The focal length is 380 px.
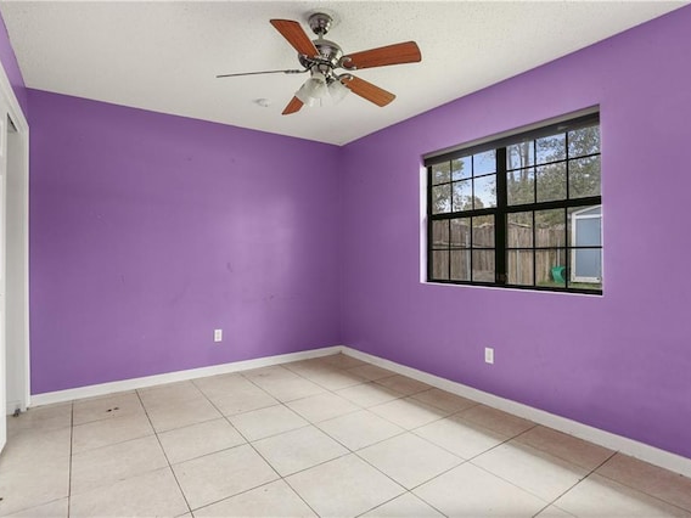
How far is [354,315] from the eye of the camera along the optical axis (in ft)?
14.8

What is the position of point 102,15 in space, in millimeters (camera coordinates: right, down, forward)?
(-1361, -1368, 2117)

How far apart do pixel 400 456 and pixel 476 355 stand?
1.20 metres

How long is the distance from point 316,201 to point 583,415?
3.29m

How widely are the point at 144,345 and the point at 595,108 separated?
4007 millimetres

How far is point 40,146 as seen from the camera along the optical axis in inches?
120

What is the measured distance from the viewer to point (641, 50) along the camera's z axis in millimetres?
2245

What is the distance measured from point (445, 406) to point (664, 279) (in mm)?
1692

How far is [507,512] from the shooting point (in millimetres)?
1796

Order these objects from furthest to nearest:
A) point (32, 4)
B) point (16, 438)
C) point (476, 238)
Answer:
point (476, 238) > point (16, 438) > point (32, 4)

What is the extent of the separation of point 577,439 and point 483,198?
190 centimetres

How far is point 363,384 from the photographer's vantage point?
11.7 ft

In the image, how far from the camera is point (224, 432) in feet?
8.48

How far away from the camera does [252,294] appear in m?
4.10

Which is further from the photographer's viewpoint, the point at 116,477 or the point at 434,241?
the point at 434,241

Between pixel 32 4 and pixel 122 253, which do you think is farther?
pixel 122 253

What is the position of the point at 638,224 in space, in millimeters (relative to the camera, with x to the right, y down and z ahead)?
(1712, -203, 2260)

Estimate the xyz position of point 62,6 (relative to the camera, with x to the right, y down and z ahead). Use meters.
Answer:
(-1.53, -1.37, 2.04)

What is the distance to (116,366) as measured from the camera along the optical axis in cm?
335

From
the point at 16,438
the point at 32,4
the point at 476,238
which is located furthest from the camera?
the point at 476,238

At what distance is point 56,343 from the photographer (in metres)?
3.10

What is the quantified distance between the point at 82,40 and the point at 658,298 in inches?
148

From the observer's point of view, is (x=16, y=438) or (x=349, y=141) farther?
(x=349, y=141)
